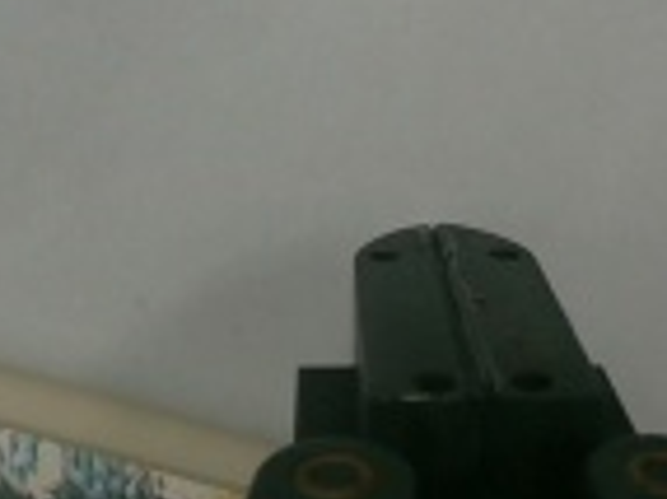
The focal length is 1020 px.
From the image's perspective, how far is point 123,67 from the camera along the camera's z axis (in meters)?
0.125

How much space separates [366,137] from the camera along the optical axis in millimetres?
126

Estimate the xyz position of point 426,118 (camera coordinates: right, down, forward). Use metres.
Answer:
(0.012, -0.016, 0.128)

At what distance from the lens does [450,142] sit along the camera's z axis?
0.128 metres

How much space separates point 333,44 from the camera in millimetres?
129

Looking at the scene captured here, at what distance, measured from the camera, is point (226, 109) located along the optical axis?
0.410 feet

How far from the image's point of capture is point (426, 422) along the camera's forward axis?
77 mm

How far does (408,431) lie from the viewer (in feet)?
0.252

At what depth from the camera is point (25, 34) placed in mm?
125

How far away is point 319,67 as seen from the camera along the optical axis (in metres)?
0.128
